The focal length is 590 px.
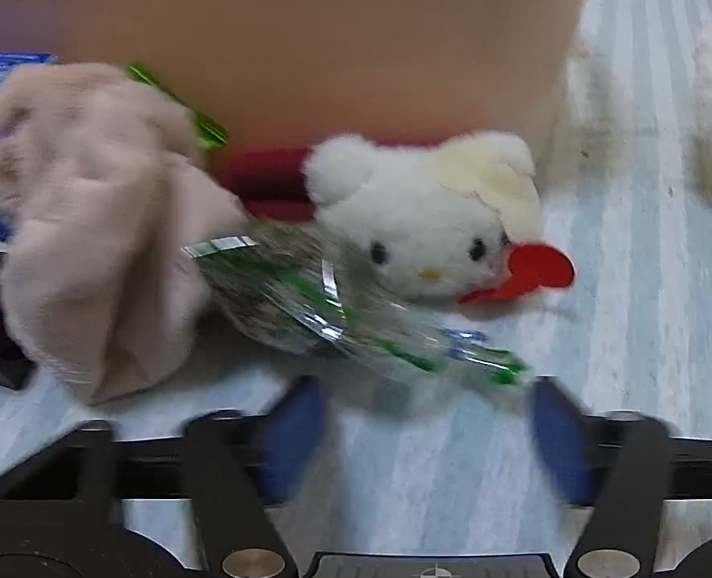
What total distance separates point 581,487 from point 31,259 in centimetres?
13.1

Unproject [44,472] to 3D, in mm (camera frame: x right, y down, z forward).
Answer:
(-48, 28, 81)

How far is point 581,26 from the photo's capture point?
339 millimetres

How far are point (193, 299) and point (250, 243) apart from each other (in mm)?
22

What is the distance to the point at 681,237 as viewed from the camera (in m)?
0.209

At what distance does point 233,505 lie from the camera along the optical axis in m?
0.074

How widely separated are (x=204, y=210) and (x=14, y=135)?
62mm

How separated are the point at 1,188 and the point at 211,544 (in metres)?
0.131

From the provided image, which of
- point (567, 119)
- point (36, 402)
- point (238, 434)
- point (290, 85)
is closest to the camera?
point (238, 434)

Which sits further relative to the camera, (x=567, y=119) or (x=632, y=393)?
(x=567, y=119)

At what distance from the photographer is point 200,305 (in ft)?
0.500

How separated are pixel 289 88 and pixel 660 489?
0.164m

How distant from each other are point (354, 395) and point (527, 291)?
0.062 metres

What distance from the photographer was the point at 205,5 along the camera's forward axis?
0.556 ft

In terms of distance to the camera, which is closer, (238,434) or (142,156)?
(238,434)

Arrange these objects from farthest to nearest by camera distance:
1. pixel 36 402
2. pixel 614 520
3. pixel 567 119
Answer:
pixel 567 119 > pixel 36 402 > pixel 614 520

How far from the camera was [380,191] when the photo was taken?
0.173 m

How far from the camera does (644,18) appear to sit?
1.171 feet

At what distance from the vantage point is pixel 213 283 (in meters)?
0.144

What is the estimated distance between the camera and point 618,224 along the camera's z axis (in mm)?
214

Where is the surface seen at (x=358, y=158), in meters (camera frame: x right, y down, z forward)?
(0.001, -0.039, 0.176)

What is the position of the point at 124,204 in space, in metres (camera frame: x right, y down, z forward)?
(-0.056, -0.019, 0.136)

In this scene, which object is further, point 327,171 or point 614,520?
point 327,171
